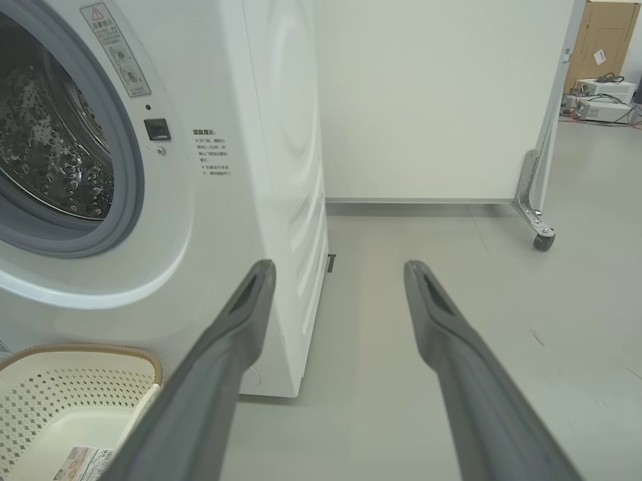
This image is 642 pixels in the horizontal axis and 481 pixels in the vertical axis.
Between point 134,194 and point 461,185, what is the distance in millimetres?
917

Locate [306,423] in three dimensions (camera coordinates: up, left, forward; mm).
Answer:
(-310, 27, 530)

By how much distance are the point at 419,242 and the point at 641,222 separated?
71.9 cm

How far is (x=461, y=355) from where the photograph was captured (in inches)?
2.92

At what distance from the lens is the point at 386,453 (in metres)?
0.476

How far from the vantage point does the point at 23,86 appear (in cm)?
45.9

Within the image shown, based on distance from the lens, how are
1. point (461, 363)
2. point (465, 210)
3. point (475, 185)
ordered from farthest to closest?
point (465, 210) → point (475, 185) → point (461, 363)

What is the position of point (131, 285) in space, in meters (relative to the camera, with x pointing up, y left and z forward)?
(-0.063, 0.265, 0.450)

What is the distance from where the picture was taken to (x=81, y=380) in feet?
1.766

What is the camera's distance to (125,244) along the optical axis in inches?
16.51

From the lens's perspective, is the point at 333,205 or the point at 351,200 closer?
the point at 351,200

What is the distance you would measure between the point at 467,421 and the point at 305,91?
1.720 feet

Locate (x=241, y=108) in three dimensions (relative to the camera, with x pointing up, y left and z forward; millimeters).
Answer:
(118, 73, 304)

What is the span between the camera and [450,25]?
2.656 feet

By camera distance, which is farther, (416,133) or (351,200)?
(351,200)

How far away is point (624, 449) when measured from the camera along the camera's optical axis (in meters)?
0.441

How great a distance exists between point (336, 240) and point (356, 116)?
36.9 centimetres

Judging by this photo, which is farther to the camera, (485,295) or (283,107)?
(485,295)

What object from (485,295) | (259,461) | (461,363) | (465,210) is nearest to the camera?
(461,363)

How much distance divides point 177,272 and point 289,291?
0.152m

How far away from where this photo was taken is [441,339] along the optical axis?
0.082m

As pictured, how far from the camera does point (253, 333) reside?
85 mm

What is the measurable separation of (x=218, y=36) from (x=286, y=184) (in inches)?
7.53
